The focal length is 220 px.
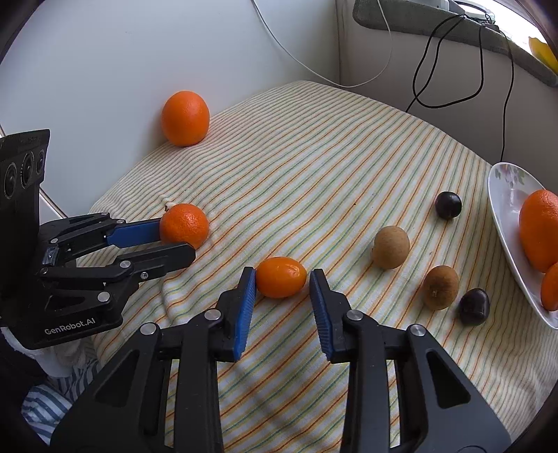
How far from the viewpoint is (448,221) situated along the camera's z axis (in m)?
0.136

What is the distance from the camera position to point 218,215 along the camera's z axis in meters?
0.166

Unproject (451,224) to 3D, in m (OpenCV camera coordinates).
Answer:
(0.139, 0.004, 0.134)

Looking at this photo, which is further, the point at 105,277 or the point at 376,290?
the point at 376,290

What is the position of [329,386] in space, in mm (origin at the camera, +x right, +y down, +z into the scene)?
(26, 88, 87)

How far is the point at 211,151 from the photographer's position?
0.227 metres

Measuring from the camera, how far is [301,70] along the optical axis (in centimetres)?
34.6

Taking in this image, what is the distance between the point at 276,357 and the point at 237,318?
4.6 centimetres

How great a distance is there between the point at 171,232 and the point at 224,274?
46 mm

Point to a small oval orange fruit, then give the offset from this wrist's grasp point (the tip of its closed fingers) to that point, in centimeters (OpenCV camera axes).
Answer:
[281,277], offset (0.0, -0.6, -1.6)

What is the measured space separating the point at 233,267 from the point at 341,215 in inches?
3.37

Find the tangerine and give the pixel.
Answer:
(185, 225)

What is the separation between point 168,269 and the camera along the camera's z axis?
0.390 feet

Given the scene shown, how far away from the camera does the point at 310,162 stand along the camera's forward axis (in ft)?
0.630

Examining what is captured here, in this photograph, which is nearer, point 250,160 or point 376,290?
point 376,290

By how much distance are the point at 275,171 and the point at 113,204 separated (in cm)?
19.8

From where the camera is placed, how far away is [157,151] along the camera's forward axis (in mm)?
253

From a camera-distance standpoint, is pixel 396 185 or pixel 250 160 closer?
pixel 396 185

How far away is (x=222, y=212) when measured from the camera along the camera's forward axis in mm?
168

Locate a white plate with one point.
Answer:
[506,209]
